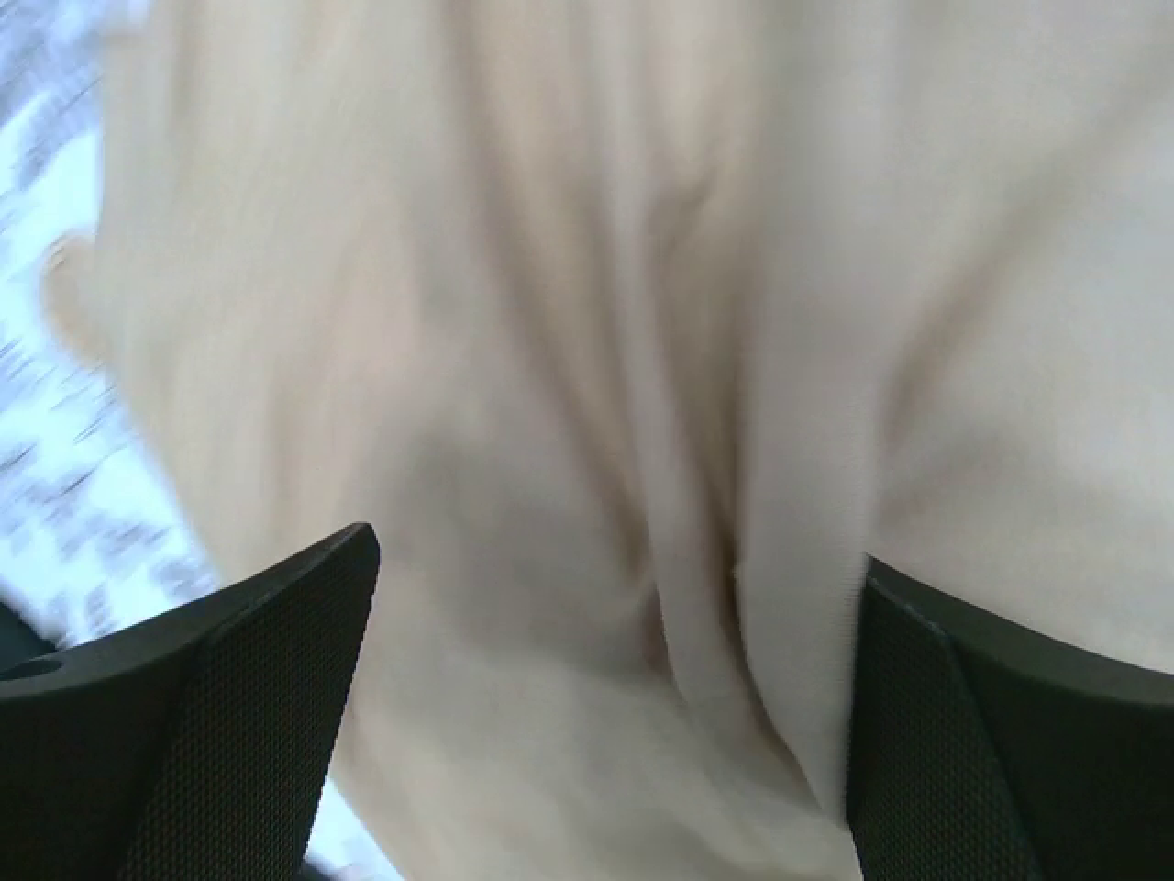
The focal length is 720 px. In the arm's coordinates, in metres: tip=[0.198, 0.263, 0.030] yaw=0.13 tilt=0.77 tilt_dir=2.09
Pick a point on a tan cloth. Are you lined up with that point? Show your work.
Tan cloth: at (666, 311)
Where the gripper would land if lowered vertically: (600, 527)
Gap right in the image ~ 0.014 m
Gap up in the image ~ 0.047 m
Image right, in the arm's axes = (cos(yaw), sin(yaw)) = (cos(0.13), sin(0.13)) = (0.992, 0.130)
Image up, in the arm's axes = (-sin(yaw), cos(yaw)) = (-0.130, 0.992)
Move = gap right * image right + gap up * image up = 0.014 * (0.992, 0.130) + 0.047 * (-0.130, 0.992) = (0.008, 0.048) m
Goal = tip + move = (0.198, 0.263) + (0.008, 0.048) = (0.206, 0.311) m
Distance to move = sqrt(0.008**2 + 0.048**2) = 0.049 m
Lined up (within 0.02 m)? 0.049 >= 0.02, so no
